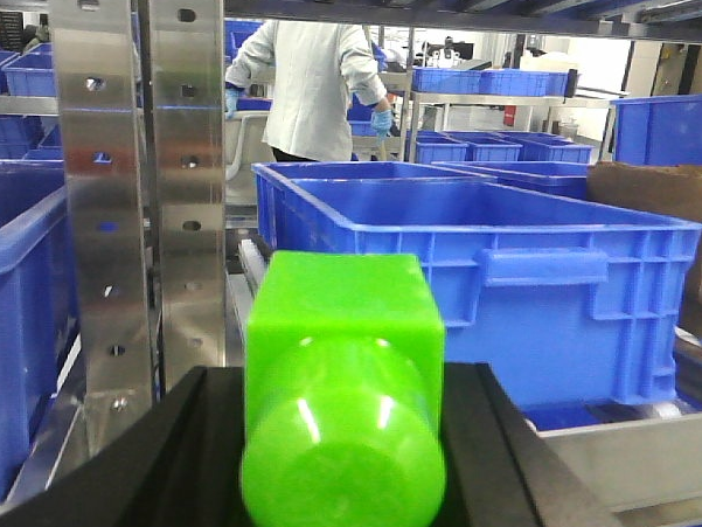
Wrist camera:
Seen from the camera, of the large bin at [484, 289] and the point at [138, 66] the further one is the large bin at [484, 289].
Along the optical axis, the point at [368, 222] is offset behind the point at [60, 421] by 0.421 meters.
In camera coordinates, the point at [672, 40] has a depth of 1.359 meters.
